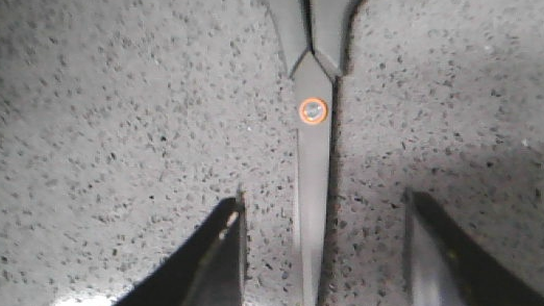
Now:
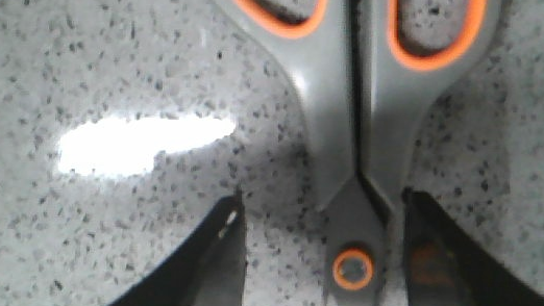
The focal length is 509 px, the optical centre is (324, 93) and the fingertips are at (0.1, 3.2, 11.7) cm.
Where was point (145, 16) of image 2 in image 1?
out of view
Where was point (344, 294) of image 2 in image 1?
[308, 126]
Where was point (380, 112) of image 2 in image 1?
[321, 8]
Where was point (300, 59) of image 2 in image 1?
out of view
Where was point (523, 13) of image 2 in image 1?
out of view
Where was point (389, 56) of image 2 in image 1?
out of view
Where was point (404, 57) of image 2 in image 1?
out of view
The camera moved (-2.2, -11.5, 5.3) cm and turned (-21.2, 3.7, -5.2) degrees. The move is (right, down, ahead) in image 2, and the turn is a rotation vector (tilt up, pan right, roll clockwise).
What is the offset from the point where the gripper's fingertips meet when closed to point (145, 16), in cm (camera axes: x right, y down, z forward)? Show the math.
In image 1: out of view, so can't triangulate
Depth ≈ 13.9 cm
Right of the camera = (x - centre x) × depth / focal length = (145 - 324) × 13.9 / 509 = -4.9 cm
Down from the camera = (y - centre y) × depth / focal length = (16 - 93) × 13.9 / 509 = -2.1 cm
Offset = (right, down, depth) - fingertips = (-4.9, -2.1, 13.9) - (0.1, 3.2, 11.7) = (-5.0, -5.3, 2.2) cm
Would the fingertips close on that exact spot? no
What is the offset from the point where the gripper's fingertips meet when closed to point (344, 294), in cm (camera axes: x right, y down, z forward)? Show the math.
In image 1: (308, 126)
Lens distortion: small
Corrected for the turn = (308, 126) rotated by (21.2, -3.7, 5.2) degrees = (279, -71)
Parallax in y = -71 - 294 = -365 px
Pixels from centre = -71 - 93 = -164 px
Depth = (focal length × move down - pixels from centre × move ahead) / parallax = (509 × (-11.5) - (-164) × 5.3) / (-365) = (-5853.5 - (-869.2)) / (-365) = -4984.3 / (-365) = 13.7 cm
Right of the camera = (x - centre x) × depth / focal length = (344 - 324) × 13.7 / 509 = 0.5 cm
Down from the camera = (y - centre y) × depth / focal length = (294 - 93) × 13.7 / 509 = 5.4 cm
Offset = (right, down, depth) - fingertips = (0.5, 5.4, 13.7) - (0.1, 3.2, 11.7) = (0.4, 2.2, 2.0) cm
Would the fingertips close on that exact spot? no
